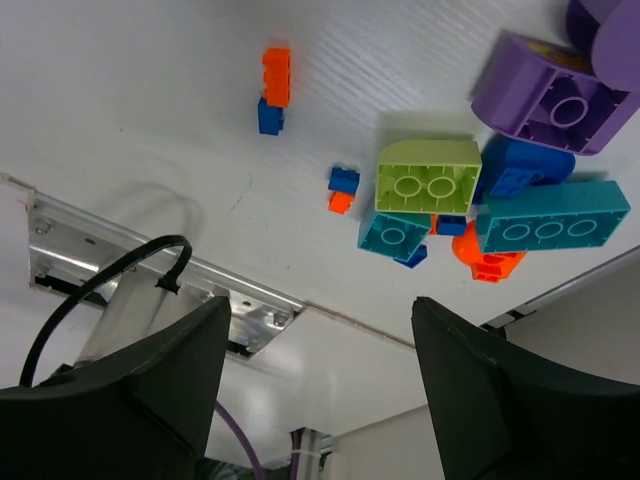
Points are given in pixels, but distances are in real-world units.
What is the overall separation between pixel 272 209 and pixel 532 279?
180 millimetres

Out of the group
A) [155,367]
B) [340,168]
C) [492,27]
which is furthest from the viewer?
[340,168]

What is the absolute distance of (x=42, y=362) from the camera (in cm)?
45.5

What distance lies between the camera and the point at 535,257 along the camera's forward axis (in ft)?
0.814

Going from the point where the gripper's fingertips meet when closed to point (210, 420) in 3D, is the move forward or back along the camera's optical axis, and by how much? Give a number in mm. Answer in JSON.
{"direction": "back", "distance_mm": 25}

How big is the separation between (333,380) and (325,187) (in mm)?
255

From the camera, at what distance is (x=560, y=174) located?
190 millimetres

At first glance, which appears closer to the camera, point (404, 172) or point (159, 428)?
point (159, 428)

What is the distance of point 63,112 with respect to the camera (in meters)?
0.205

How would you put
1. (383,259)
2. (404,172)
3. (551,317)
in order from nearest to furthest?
(404,172), (383,259), (551,317)

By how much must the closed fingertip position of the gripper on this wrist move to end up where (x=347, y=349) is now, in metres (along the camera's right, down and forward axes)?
(0.021, 0.073, 0.208)

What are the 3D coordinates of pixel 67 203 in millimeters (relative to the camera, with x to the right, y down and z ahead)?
(-174, -28, 261)

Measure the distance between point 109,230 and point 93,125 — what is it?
0.284 ft

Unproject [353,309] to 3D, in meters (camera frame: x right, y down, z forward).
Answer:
(0.021, 0.052, 0.320)

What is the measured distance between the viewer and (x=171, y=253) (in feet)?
0.935

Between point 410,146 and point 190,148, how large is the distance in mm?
118

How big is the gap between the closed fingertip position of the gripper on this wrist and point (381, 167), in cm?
7.4

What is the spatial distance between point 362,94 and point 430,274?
0.462 ft

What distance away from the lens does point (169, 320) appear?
26.6 centimetres

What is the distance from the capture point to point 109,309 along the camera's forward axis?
0.264m

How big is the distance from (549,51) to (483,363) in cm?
12.8

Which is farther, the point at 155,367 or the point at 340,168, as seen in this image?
the point at 340,168

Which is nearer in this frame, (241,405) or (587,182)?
(587,182)

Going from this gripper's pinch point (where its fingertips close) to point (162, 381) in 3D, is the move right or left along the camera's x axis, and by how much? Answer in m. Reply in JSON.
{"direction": "left", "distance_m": 0.034}

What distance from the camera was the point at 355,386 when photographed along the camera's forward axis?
16.35 inches

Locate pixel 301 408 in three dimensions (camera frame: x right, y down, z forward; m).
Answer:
(-0.032, 0.201, 0.483)

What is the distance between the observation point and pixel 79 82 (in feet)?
0.626
